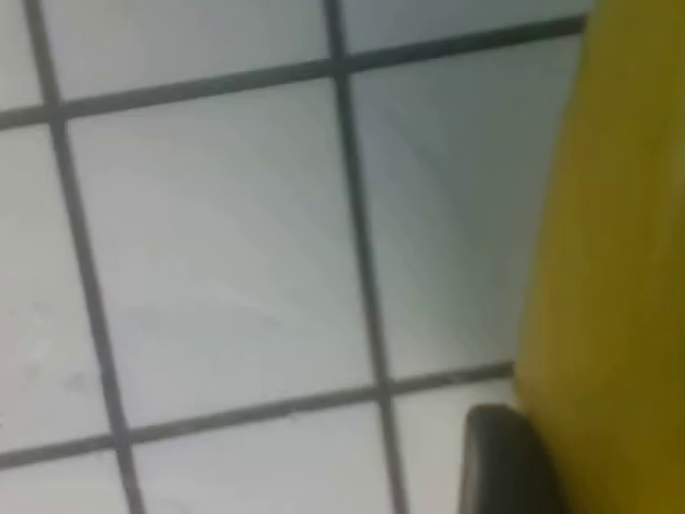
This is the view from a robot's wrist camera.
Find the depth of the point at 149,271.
6.5 in
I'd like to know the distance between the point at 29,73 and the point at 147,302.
1.7 in
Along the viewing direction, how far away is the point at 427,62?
6.6 in
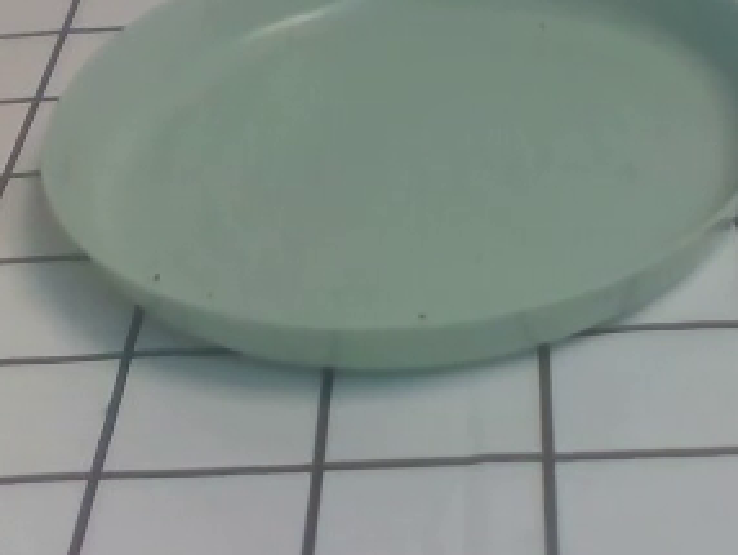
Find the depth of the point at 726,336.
14.1 in
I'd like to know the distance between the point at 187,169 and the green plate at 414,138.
2.5 in
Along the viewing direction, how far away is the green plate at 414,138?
17.0 in
